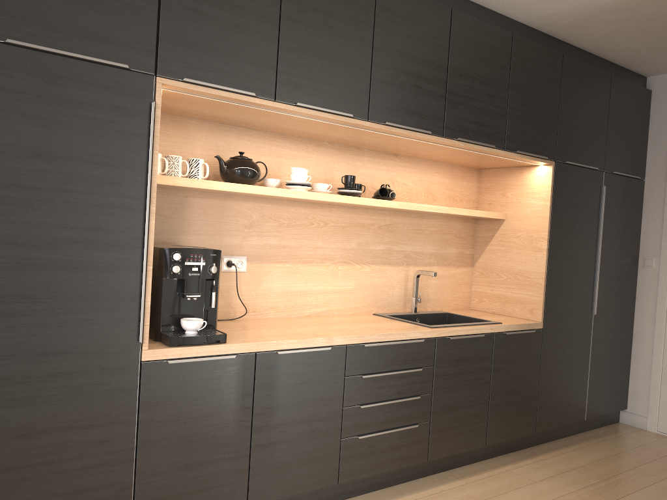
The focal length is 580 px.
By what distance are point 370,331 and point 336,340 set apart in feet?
0.95

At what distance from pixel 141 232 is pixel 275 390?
93 centimetres

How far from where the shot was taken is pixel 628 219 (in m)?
4.33

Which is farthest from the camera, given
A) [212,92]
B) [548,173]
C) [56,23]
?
[548,173]

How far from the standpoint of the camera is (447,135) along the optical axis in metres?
3.14

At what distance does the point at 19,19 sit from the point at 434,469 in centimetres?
294

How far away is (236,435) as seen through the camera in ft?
8.14

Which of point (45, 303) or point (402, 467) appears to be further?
point (402, 467)

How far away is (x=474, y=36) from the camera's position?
3.22 m

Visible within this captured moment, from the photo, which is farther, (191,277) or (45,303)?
(191,277)

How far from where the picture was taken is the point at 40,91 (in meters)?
1.96

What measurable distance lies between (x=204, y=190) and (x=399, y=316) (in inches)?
59.7

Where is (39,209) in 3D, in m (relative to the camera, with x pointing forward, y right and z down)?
(1.98, -1.01, -0.14)

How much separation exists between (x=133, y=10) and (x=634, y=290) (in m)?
4.02

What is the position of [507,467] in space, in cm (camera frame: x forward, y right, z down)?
(348, 104, 131)

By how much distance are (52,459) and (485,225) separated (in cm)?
310

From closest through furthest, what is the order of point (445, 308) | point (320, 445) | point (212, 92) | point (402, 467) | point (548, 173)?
point (212, 92) → point (320, 445) → point (402, 467) → point (548, 173) → point (445, 308)

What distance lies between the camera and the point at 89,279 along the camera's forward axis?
2090 mm

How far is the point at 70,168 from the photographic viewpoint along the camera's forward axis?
2.03 metres

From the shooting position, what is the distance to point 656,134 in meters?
4.40

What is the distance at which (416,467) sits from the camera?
127 inches

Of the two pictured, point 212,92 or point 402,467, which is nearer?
point 212,92

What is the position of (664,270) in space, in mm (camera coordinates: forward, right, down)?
(4312, 2473, 153)
